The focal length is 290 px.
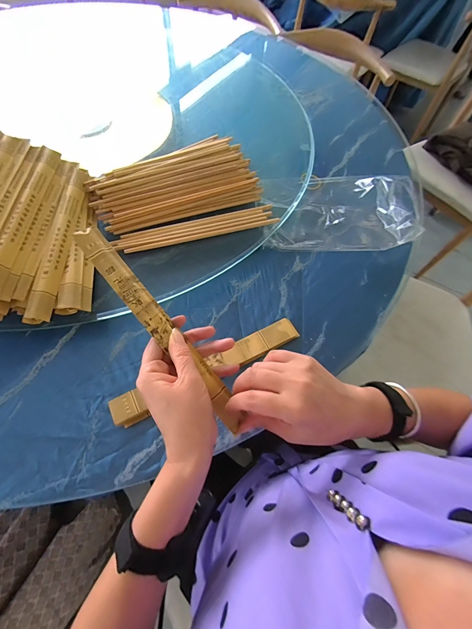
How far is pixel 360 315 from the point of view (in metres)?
0.468

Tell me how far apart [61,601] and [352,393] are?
0.581m

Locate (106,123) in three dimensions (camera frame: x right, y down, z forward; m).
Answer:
(-0.706, -1.044, 1.602)

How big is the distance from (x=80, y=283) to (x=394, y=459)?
41.6 cm

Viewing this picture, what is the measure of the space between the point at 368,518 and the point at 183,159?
0.556m

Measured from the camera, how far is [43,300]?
0.370 meters

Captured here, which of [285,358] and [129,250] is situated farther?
[129,250]

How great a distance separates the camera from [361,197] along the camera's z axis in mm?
546

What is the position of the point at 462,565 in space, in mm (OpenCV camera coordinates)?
(130, 144, 168)

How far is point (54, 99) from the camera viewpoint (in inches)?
57.06

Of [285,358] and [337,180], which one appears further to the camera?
[337,180]

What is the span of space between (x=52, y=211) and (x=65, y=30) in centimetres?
154.6

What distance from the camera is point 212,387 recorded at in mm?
300

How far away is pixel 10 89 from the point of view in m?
1.372

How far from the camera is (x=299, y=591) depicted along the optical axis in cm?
20.2

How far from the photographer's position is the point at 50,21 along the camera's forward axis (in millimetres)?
1303

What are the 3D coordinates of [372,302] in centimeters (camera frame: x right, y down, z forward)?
(22.2, -1.9, 47.7)

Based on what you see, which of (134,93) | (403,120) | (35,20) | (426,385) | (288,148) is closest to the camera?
(288,148)

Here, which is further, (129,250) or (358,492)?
(129,250)

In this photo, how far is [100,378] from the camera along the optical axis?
38.8cm

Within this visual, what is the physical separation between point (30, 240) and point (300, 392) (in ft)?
1.303

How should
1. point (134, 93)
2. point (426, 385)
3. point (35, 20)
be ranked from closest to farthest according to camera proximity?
point (426, 385), point (35, 20), point (134, 93)

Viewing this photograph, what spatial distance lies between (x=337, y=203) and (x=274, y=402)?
44.5cm
